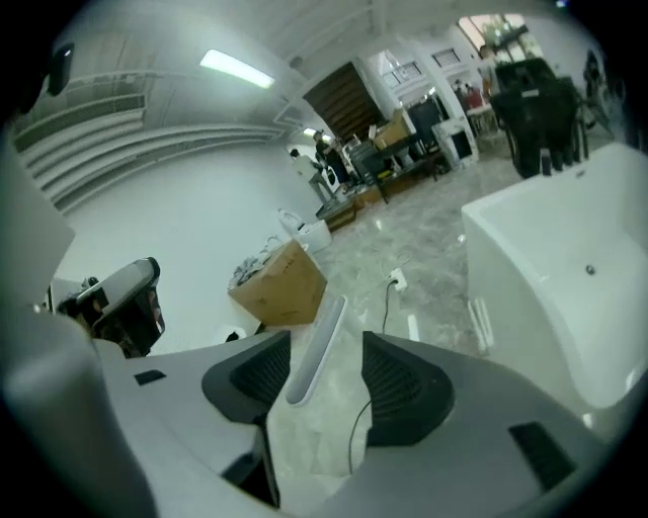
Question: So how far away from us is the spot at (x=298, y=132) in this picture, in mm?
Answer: 3662 millimeters

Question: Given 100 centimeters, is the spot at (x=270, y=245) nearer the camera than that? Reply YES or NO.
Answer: NO

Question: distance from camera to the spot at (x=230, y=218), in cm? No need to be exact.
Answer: 183 centimeters

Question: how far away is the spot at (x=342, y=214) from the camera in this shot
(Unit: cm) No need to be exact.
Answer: 304 centimeters

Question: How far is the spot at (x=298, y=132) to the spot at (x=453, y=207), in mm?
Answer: 4436 millimeters

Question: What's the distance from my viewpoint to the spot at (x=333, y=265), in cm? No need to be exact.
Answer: 196 centimeters

